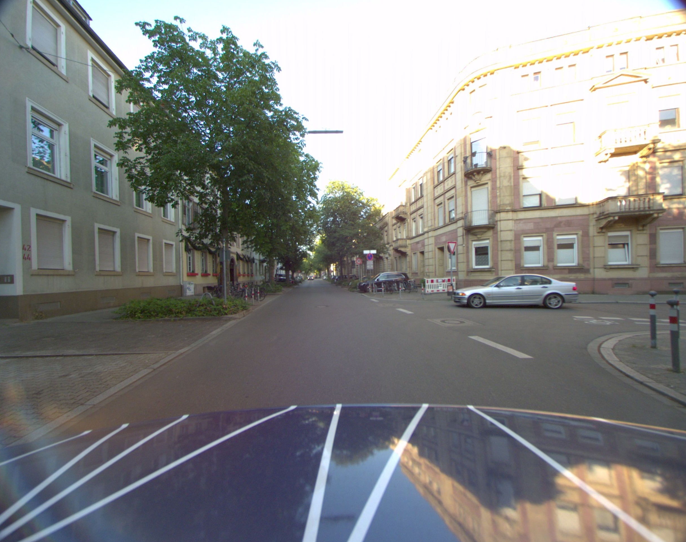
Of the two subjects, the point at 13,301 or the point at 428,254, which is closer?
the point at 13,301

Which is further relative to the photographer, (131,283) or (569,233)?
(569,233)

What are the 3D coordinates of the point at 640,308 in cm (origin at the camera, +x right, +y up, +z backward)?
(1249, -158, -1088)

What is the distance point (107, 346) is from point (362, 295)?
1591cm

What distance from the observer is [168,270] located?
1690cm

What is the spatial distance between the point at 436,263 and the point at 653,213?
38.6ft

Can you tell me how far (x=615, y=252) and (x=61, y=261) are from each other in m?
26.6

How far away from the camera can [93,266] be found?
10883 millimetres

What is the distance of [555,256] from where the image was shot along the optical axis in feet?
49.8

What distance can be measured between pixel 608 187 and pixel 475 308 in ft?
39.3

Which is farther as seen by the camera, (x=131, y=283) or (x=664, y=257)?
(x=664, y=257)

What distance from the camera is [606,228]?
46.3ft

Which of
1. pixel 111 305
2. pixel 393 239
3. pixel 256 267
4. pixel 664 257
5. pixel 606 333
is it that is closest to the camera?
pixel 606 333

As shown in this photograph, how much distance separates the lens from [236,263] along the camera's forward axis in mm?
31269

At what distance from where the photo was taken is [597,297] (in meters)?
13.9

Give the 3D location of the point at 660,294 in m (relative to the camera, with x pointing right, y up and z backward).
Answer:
(16.87, -1.26, -13.81)

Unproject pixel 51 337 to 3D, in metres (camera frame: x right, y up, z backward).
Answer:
(-8.13, -1.86, -6.97)

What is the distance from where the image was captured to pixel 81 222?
10.4 m

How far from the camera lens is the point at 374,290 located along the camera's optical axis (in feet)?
62.3

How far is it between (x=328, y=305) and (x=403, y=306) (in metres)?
3.87

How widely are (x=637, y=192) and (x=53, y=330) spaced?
26385 mm

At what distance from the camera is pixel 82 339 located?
679cm

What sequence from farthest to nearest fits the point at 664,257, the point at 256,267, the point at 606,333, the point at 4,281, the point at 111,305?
the point at 256,267
the point at 664,257
the point at 111,305
the point at 4,281
the point at 606,333
